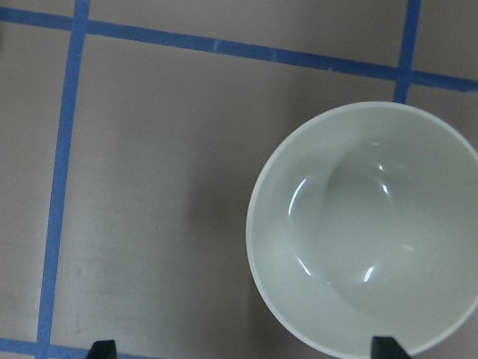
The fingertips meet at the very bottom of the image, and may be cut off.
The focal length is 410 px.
wrist frame vert delta from the gripper axis to the bowl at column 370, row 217: Up: 2.7 centimetres
the bowl forward distance from tips along the approach axis: 15.3 centimetres
side shift to align with the bowl: Right: 10.7 centimetres
